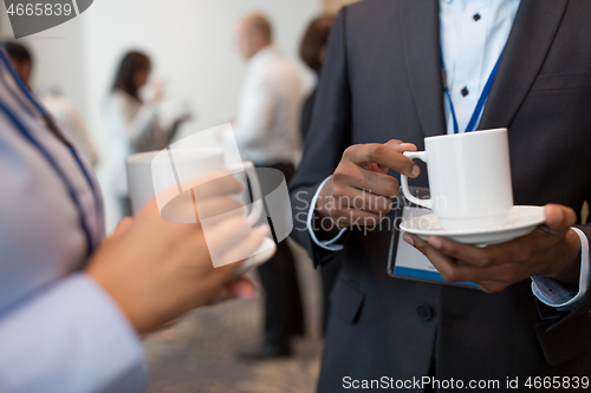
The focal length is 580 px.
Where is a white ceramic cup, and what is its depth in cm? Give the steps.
Pixel: (182, 179)
Endpoints: (128, 177), (260, 187)
Apparent size = sqrt((260 - 128)^2 + (187 - 177)^2) = 132 px
Actual size ≈ 11.7 cm
Distance from the camera = focal length * actual size / apparent size = 580 * 11.7 / 132 = 51.4 cm
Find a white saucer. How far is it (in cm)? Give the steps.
Pixel: (484, 235)
Endpoints: (401, 229), (545, 220)
Apparent size = sqrt((545 - 401)^2 + (229 - 220)^2) = 144 px
Actual size ≈ 12.8 cm
Distance from the camera = focal length * actual size / apparent size = 580 * 12.8 / 144 = 51.6 cm
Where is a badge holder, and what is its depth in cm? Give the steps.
Pixel: (409, 254)
Endpoints: (398, 195), (423, 281)
Apparent size = sqrt((423 - 398)^2 + (281 - 195)^2) = 90 px
Actual size ≈ 10.6 cm
Distance from the camera = focal length * actual size / apparent size = 580 * 10.6 / 90 = 68.3 cm
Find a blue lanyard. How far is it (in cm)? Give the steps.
Pixel: (479, 102)
Endpoints: (458, 132), (502, 48)
Apparent size = sqrt((502 - 458)^2 + (132 - 48)^2) = 95 px
Actual size ≈ 11.0 cm
Distance from the camera = focal length * actual size / apparent size = 580 * 11.0 / 95 = 67.2 cm
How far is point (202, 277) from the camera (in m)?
0.420
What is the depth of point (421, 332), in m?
0.739
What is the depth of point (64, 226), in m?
0.416
